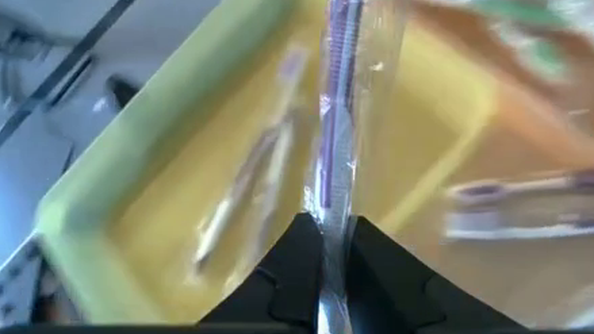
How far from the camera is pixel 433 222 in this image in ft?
0.89

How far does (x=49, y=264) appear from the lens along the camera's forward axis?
0.33m

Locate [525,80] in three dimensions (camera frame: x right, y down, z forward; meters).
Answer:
(0.139, -0.053, 0.267)

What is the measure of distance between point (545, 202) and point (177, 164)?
9.86 inches

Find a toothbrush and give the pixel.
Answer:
[345, 42]

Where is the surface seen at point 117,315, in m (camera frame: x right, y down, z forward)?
(-0.119, 0.098, 0.285)

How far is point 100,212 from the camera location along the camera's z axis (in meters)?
0.33

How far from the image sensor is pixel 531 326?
9.44 inches

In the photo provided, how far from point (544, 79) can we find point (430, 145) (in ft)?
0.25

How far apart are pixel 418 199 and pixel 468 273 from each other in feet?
0.18

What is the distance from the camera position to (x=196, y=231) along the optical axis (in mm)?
308

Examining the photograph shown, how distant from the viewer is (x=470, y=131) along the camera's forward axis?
0.729 feet

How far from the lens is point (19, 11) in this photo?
1902mm

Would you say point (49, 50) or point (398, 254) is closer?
point (398, 254)

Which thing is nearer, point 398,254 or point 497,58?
point 398,254

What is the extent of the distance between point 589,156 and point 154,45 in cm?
153.3

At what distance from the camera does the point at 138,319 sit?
29.1 cm

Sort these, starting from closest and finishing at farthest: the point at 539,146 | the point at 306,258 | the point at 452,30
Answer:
the point at 306,258 → the point at 539,146 → the point at 452,30
